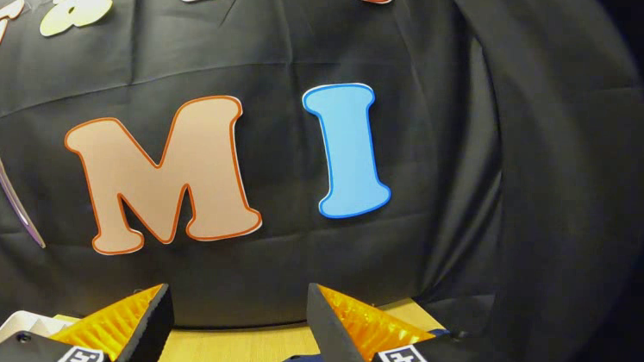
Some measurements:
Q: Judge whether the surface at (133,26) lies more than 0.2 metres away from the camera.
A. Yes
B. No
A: A.
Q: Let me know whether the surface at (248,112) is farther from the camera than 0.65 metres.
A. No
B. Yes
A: A.
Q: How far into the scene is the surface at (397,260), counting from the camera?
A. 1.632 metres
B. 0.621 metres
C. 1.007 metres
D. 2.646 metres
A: B.
